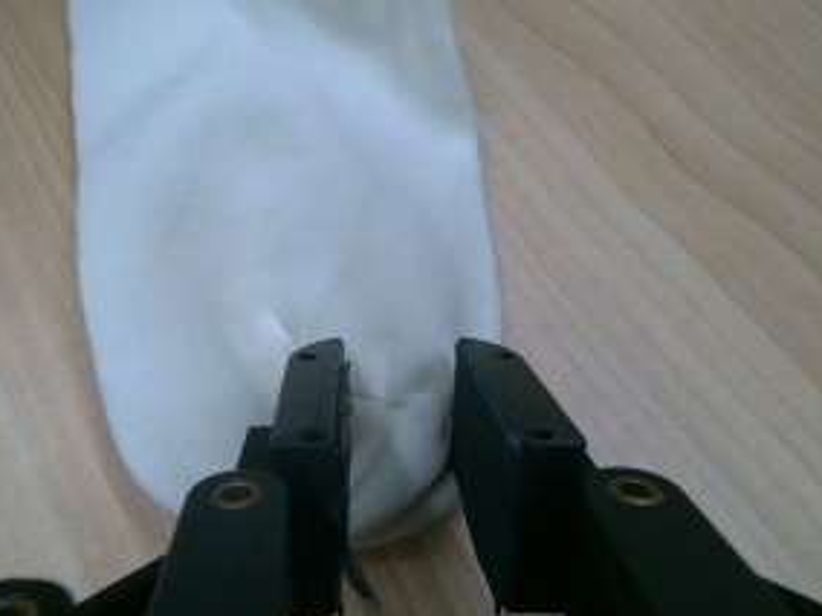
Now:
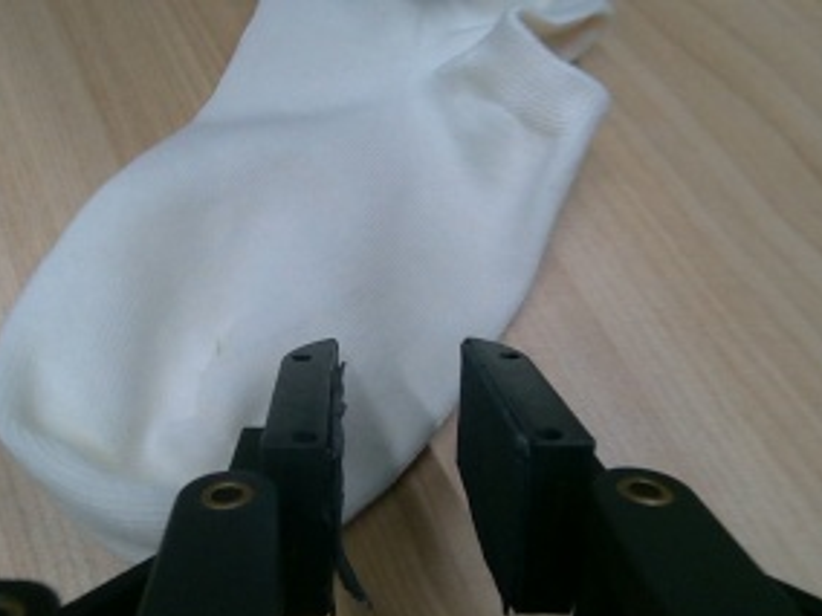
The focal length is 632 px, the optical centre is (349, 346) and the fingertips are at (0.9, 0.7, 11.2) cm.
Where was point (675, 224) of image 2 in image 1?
[524, 219]
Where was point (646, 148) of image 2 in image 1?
[496, 140]
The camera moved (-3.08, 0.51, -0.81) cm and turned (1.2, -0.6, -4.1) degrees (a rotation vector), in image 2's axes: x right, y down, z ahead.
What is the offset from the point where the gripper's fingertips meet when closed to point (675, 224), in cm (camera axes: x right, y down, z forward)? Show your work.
In image 1: (524, 219)
Lens distortion: small
Corrected for the turn = (524, 219) rotated by (-1.2, 0.6, 4.1) degrees = (539, 245)
Parallax in x = 539 − 675 = -136 px
Pixels from centre = 539 − 349 = 190 px
Depth = (focal length × move right − pixels from centre × move ahead) ÷ parallax = (632 × (-3.08) − 190 × (-0.81)) ÷ (-136) = (-1946.56 − (-153.9)) ÷ (-136) = -1792.66 ÷ (-136) = 13.2 cm
Right of the camera = (x − centre x) × depth ÷ focal length = (675 − 349) × 13.2 ÷ 632 = 6.8 cm
Down from the camera = (y − centre y) × depth ÷ focal length = (224 − 346) × 13.2 ÷ 632 = -2.5 cm
Offset = (right, down, depth) − fingertips = (6.8, -2.5, 13.2) − (0.9, 0.7, 11.2) = (5.9, -3.2, 2.0) cm
Between the fingers? no
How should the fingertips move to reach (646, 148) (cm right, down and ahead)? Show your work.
In image 1: (496, 140)
Lens distortion: small
Corrected for the turn = (496, 140) rotated by (-1.2, 0.6, 4.1) degrees = (516, 165)
Parallax in x = 516 − 646 = -130 px
Pixels from centre = 516 − 349 = 167 px
Depth = (focal length × move right − pixels from centre × move ahead) ÷ parallax = (632 × (-3.08) − 167 × (-0.81)) ÷ (-130) = (-1946.56 − (-135.27)) ÷ (-130) = -1811.29 ÷ (-130) = 13.9 cm
Right of the camera = (x − centre x) × depth ÷ focal length = (646 − 349) × 13.9 ÷ 632 = 6.5 cm
Down from the camera = (y − centre y) × depth ÷ focal length = (148 − 346) × 13.9 ÷ 632 = -4.4 cm
Offset = (right, down, depth) − fingertips = (6.5, -4.4, 13.9) − (0.9, 0.7, 11.2) = (5.6, -5.1, 2.7) cm
Between the fingers? no
